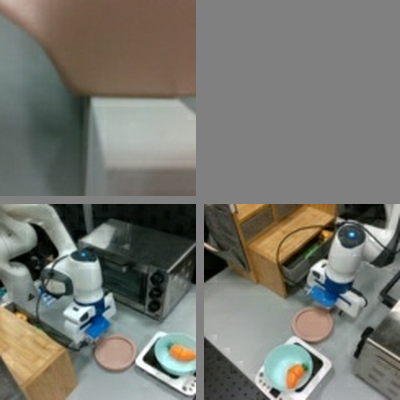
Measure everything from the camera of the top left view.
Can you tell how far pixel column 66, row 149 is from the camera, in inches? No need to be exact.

3 in.

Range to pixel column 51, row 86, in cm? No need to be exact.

7 cm.

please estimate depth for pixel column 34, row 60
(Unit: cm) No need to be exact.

7 cm.

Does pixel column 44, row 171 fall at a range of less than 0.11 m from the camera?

Yes.

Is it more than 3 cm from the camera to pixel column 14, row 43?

Yes.

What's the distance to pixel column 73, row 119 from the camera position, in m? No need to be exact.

0.07 m.

